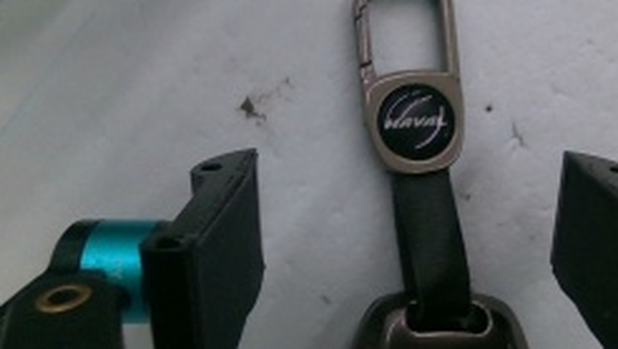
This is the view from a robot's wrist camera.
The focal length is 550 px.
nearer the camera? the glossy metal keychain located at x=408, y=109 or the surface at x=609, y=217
The surface at x=609, y=217
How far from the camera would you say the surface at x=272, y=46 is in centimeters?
About 12.1 cm
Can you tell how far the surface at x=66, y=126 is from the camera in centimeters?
About 12.2 cm
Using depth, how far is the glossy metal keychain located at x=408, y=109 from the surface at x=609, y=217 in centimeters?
About 4.6 cm
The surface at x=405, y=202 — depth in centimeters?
About 11.1 cm
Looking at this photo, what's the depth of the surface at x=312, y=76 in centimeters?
About 12.1 cm
